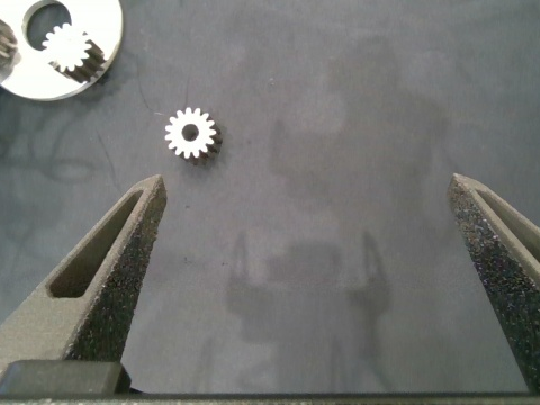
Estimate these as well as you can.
In this picture, how far from the camera is the surface at x=226, y=277?
30.8 cm.
In this picture, how far from the camera is the surface at x=257, y=177?
31.4 cm.
In this picture, how far from the camera is the surface at x=426, y=231?
29.7 cm.
In this picture, how far from the camera is the surface at x=140, y=198?
10.9 cm.
